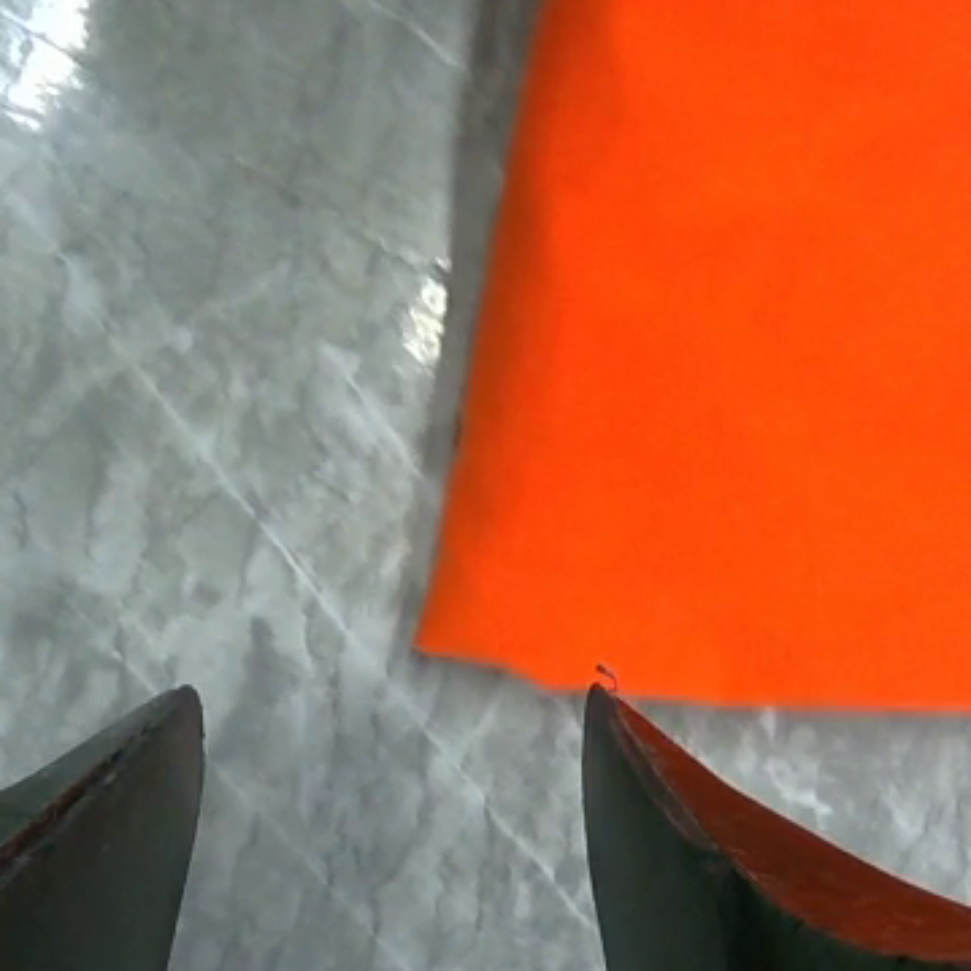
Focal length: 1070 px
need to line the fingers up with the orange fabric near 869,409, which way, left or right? Right.
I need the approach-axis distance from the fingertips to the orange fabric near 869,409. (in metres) 0.064 m.
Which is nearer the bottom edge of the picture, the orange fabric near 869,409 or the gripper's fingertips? The gripper's fingertips.
